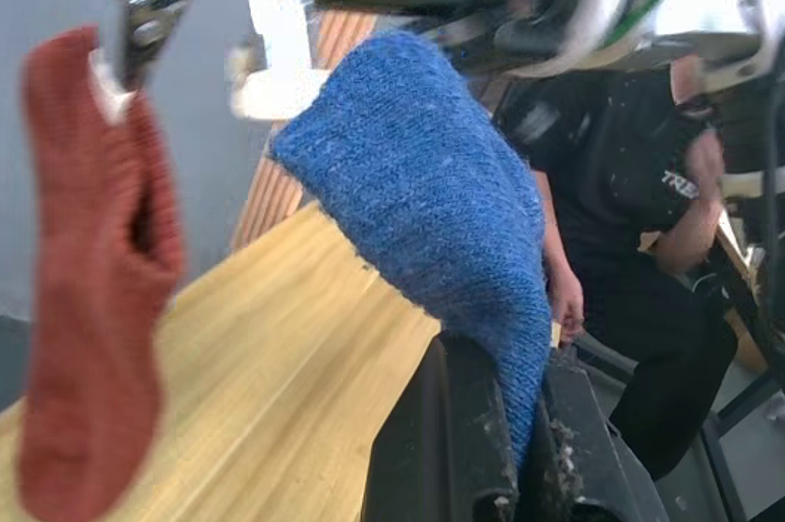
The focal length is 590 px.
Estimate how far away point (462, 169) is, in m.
0.077
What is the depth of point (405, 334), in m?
0.553
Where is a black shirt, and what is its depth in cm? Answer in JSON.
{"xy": [607, 137], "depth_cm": 98.6}
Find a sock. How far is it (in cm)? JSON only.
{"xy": [402, 156], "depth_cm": 7.6}
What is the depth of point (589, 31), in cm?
17.9
